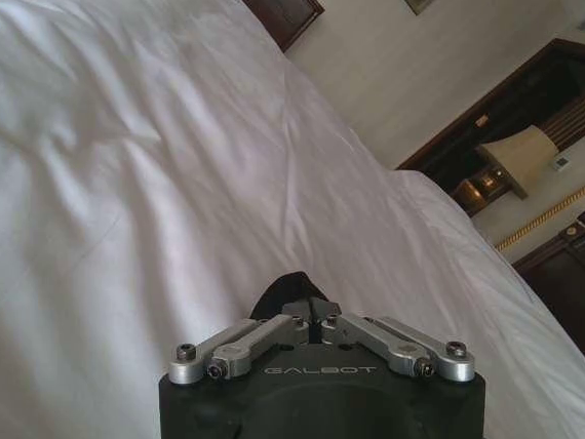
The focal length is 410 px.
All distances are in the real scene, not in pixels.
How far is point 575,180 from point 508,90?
4.463 ft

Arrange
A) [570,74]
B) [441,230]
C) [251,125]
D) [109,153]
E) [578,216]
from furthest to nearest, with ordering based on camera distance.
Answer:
1. [570,74]
2. [578,216]
3. [441,230]
4. [251,125]
5. [109,153]

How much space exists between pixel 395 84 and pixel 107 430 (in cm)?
366.9

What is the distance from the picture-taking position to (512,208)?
2581mm

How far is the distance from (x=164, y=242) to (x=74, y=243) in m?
0.06

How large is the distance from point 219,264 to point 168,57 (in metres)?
0.29

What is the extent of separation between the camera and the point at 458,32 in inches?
129.13

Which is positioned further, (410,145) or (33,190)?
(410,145)

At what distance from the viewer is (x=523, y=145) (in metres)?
2.37

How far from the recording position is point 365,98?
3.52 m

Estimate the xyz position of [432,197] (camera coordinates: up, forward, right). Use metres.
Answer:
(0.088, 1.620, 0.558)

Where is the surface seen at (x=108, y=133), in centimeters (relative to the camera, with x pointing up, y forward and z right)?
(5.8, 27.0, -12.4)

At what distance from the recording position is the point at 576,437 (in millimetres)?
800

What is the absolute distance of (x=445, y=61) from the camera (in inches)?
133.47

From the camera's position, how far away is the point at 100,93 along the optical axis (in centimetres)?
29.4

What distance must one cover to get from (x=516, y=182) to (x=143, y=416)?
103.14 inches

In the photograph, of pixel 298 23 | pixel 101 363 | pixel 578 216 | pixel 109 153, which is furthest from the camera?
pixel 298 23

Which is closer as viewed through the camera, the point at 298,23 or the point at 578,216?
the point at 578,216

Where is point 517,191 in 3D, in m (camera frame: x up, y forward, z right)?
(0.175, 2.518, 1.397)

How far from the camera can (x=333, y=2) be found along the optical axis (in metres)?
3.11

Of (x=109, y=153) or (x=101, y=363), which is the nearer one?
(x=101, y=363)

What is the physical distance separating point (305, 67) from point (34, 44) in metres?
3.29

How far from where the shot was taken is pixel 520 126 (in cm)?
352.4
